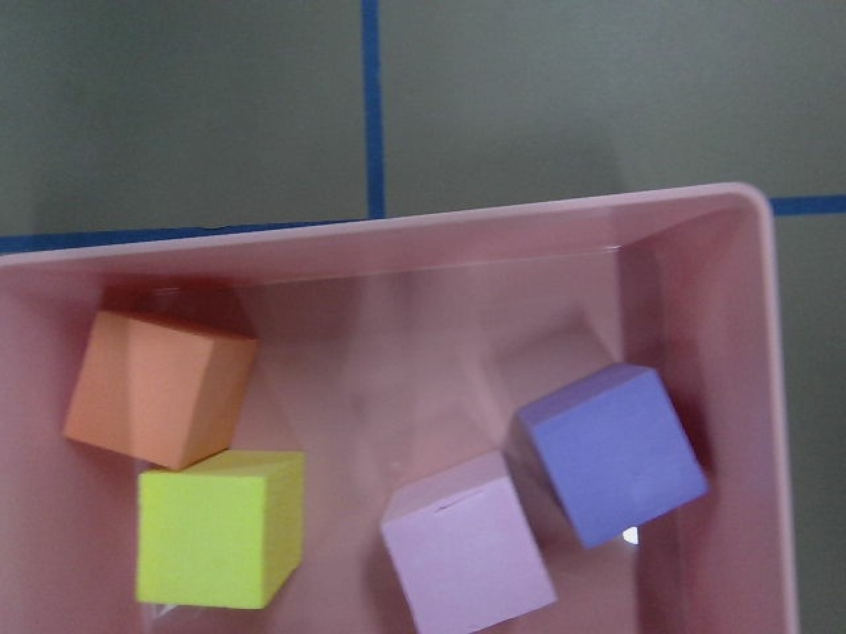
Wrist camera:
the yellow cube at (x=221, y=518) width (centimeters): 8.4
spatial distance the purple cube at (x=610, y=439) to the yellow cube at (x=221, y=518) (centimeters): 17.9
